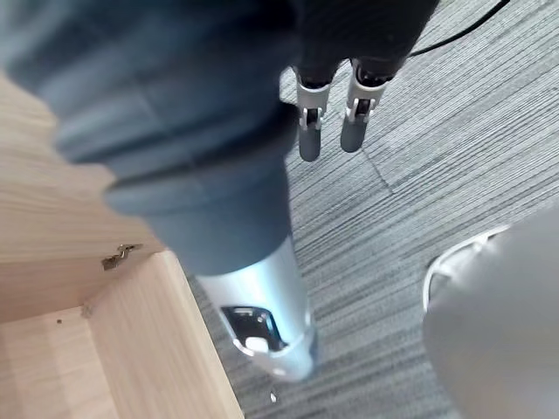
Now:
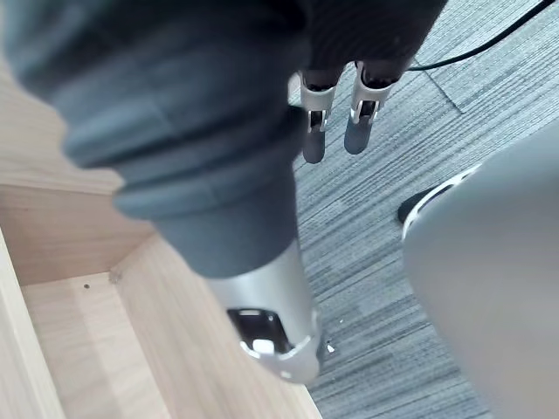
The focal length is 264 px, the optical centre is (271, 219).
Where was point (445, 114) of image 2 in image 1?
[379, 192]
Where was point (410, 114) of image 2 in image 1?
[350, 188]
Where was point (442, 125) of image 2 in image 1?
[376, 201]
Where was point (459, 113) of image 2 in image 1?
[391, 193]
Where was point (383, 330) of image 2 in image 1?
[320, 385]
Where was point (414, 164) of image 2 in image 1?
[352, 234]
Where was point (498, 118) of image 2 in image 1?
[424, 201]
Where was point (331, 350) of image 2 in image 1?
[273, 399]
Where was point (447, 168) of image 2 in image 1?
[379, 242]
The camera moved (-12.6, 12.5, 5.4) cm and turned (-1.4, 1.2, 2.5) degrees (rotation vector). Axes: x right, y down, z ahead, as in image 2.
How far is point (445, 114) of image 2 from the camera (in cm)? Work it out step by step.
In image 1: (379, 192)
Lens distortion: small
Without the rotation = (379, 192) rotated by (1.4, -1.2, -2.5) degrees = (372, 181)
Disparity in x = 372 - 445 = -73 px
Pixels from centre = 372 - 271 = 101 px
Depth = (focal length * move right - pixels from centre * move ahead) / disparity = (264 * (-12.6) - 101 * 5.4) / (-73) = (-3326.4 - 545.4) / (-73) = -3871.8 / (-73) = 53.0 cm
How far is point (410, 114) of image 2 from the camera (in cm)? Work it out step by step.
In image 1: (350, 188)
Lens distortion: small
Without the rotation = (350, 188) rotated by (1.4, -1.2, -2.5) degrees = (343, 178)
Disparity in x = 343 - 410 = -67 px
Pixels from centre = 343 - 271 = 72 px
Depth = (focal length * move right - pixels from centre * move ahead) / disparity = (264 * (-12.6) - 72 * 5.4) / (-67) = (-3326.4 - 388.8) / (-67) = -3715.2 / (-67) = 55.5 cm
